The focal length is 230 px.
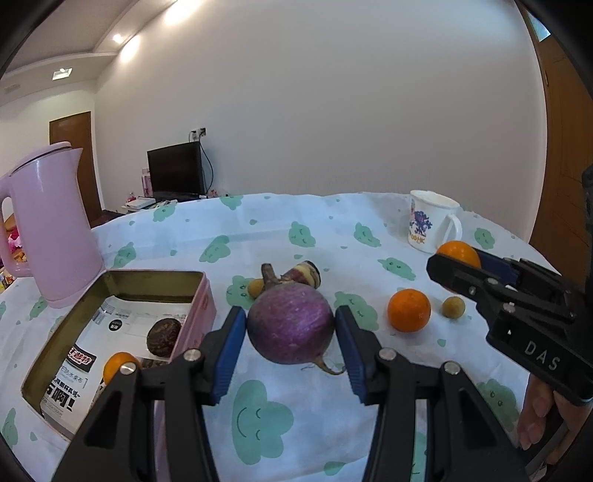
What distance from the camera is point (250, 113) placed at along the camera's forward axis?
52.55 inches

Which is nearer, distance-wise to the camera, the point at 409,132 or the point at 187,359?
the point at 187,359

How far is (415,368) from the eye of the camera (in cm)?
7.0

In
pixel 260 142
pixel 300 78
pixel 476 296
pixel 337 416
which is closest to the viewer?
pixel 476 296

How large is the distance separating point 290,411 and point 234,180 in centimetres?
168.7

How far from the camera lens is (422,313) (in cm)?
18.8

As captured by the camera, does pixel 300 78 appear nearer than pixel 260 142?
Yes

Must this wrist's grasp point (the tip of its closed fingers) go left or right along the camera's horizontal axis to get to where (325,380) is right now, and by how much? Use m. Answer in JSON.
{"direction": "right", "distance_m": 0.028}

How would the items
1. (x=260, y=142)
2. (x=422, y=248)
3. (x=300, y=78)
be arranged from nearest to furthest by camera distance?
1. (x=422, y=248)
2. (x=300, y=78)
3. (x=260, y=142)

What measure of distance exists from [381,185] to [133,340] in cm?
133.5

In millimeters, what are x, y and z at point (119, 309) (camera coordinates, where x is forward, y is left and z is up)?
(214, 210, -68)

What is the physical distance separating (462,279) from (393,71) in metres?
1.38

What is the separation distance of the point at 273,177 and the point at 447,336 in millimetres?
1455

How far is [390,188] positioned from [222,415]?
1.33 m

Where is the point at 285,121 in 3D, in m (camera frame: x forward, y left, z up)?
(1.273, 0.033, 0.846)

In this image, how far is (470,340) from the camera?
6.96 inches

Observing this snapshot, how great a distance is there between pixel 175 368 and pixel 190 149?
1836 mm

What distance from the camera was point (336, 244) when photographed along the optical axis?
0.38 m

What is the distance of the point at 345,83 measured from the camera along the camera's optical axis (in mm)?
1016

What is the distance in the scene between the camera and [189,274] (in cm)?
21.8

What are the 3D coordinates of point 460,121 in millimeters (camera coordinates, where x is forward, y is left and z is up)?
(822, -941, 732)

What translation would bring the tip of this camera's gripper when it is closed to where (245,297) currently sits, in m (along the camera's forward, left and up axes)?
(0.125, 0.052, -0.016)

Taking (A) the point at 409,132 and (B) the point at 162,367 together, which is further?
(A) the point at 409,132

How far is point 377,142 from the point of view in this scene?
111.2cm

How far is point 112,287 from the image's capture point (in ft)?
0.72

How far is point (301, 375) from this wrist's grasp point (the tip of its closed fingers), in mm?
74

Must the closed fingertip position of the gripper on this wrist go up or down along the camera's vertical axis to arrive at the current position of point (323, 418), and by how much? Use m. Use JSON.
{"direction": "down", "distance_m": 0.084}
